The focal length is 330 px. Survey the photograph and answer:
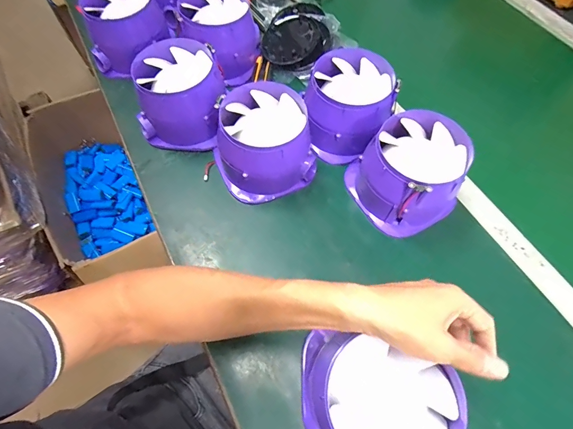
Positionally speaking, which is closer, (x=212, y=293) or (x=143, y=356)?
(x=212, y=293)

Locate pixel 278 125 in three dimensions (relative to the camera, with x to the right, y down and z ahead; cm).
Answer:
(-1.1, -12.2, 45.5)

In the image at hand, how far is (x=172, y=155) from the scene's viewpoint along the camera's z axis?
1.660 feet

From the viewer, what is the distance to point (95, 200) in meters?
0.963

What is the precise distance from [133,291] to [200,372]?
303 millimetres

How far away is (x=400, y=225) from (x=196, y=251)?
27.7 cm

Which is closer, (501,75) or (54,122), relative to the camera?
(501,75)

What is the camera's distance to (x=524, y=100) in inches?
30.55

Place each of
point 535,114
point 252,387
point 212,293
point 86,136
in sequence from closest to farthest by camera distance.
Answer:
point 212,293, point 252,387, point 535,114, point 86,136

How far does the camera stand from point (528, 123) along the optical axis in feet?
2.495

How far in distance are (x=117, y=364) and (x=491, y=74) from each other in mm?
1023

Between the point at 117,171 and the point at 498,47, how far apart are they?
3.589 ft

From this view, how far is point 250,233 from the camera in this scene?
45.6 centimetres

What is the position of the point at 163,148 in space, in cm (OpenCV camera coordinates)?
(-19.1, -10.3, 51.3)

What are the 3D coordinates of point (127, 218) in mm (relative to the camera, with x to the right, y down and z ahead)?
(-469, 11, 965)

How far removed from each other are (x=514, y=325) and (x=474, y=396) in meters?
0.095

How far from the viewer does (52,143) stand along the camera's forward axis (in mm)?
1067

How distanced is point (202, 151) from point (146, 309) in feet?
0.936

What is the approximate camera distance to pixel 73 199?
942 millimetres

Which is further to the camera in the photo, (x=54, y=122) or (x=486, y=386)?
(x=54, y=122)

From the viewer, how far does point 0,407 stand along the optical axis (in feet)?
0.651

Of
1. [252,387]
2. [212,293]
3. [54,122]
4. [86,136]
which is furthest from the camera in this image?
[86,136]

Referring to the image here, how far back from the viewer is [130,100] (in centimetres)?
56.2
